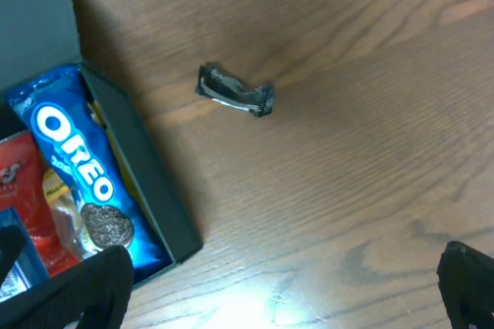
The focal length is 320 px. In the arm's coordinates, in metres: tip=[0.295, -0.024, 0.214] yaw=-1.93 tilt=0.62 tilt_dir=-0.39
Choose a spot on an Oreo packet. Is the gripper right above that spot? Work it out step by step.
Oreo packet: pixel (46, 101)
Spot straight below the gripper: (279, 228)
Error right in the image ≈ -0.176 m
Error up in the image ≈ 0.097 m
Image right, in the arm's axes = (cos(yaw), sin(yaw)) = (cos(-1.93), sin(-1.93)) = (-0.352, -0.936)
Image up, in the arm's axes = (-sin(yaw), cos(yaw)) = (0.936, -0.352)
Move = error right · image right + error up · image up = -0.176 · (-0.352, -0.936) + 0.097 · (0.936, -0.352) = (0.153, 0.131) m
Target = tip + move = (0.295, -0.024) + (0.153, 0.131) = (0.448, 0.107) m
Distance to move = √(0.153² + 0.131²) = 0.201 m
Lined up (within 0.02 m)? 0.201 ≥ 0.02, so no
